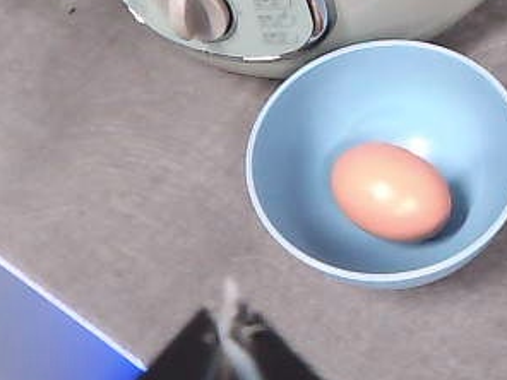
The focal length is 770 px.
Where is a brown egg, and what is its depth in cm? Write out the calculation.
Position in the image: (391, 192)
Endpoints: (334, 164), (446, 220)
Size in the image = sqrt((446 - 334)^2 + (220 - 164)^2) = 125 px
Real size ≈ 5.8 cm
Distance from the camera = focal length * real size / size in the image = 770 * 5.8 / 125 = 35.7 cm
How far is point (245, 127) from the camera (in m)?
0.427
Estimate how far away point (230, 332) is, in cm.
11.6
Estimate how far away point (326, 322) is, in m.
0.362
